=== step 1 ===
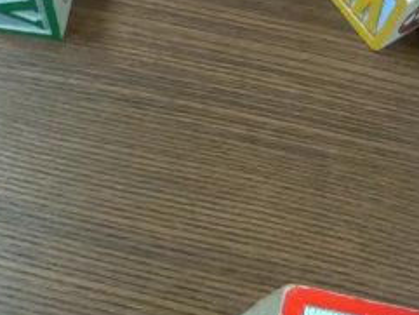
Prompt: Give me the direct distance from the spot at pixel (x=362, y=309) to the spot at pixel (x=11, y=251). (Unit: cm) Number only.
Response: 12.6

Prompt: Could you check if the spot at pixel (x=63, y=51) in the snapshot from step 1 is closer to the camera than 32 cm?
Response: yes

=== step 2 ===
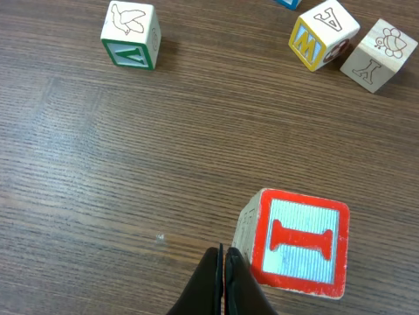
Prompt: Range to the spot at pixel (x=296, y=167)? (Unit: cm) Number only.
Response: 18.8

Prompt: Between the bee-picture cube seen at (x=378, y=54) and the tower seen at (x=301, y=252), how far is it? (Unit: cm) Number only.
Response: 15.4

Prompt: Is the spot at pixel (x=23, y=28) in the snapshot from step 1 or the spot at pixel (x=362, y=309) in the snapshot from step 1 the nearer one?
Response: spot at pixel (x=362, y=309) in the snapshot from step 1

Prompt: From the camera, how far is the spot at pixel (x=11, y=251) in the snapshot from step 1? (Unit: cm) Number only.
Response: 18.0

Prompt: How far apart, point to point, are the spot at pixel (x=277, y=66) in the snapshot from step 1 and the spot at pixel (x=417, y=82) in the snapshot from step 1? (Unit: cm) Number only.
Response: 5.3

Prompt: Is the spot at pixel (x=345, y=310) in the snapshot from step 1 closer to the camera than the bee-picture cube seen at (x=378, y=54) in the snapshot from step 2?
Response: yes

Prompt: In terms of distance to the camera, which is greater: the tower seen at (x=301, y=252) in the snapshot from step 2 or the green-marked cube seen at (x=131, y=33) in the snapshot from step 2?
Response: green-marked cube

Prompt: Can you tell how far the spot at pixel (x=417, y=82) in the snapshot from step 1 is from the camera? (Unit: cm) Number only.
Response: 21.8

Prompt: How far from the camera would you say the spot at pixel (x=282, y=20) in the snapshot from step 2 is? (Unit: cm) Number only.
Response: 22.0

